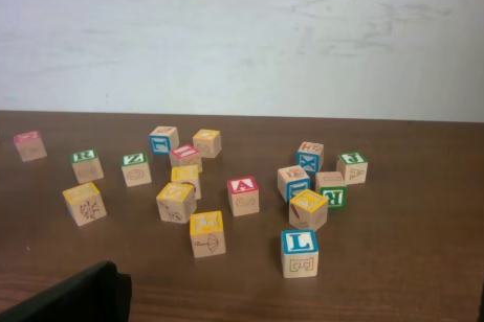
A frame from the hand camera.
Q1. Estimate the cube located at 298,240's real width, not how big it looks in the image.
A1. 0.031 metres

